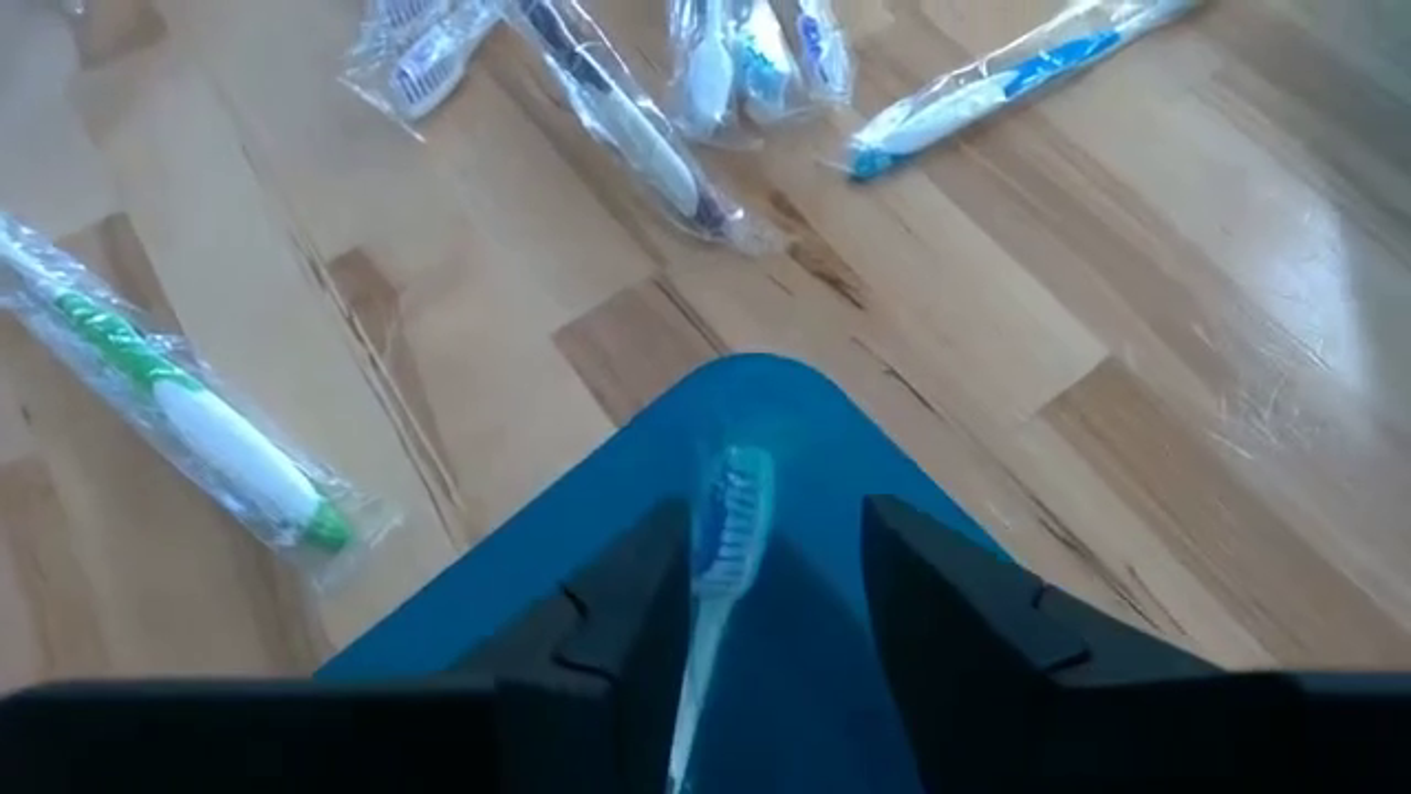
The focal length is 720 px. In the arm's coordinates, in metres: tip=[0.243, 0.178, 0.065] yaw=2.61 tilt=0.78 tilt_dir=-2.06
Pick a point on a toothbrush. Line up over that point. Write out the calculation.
Toothbrush: pixel (217, 433)
Going straight down, the gripper lands at: (775, 588)
Gap right in the image ≈ -0.147 m
Gap up in the image ≈ 0.039 m
Image right, in the arm's axes = (cos(yaw), sin(yaw)) = (cos(2.61), sin(2.61)) = (-0.862, 0.507)
Image up, in the arm's axes = (-sin(yaw), cos(yaw)) = (-0.507, -0.862)
Move = gap right × image right + gap up × image up = -0.147 × (-0.862, 0.507) + 0.039 × (-0.507, -0.862) = (0.107, -0.108) m
Target = tip + move = (0.243, 0.178) + (0.107, -0.108) = (0.350, 0.070) m
Length of the move = √(0.107² + (-0.108)²) = 0.152 m
Lined up before moving (within 0.02 m)? 0.152 ≥ 0.02, so no
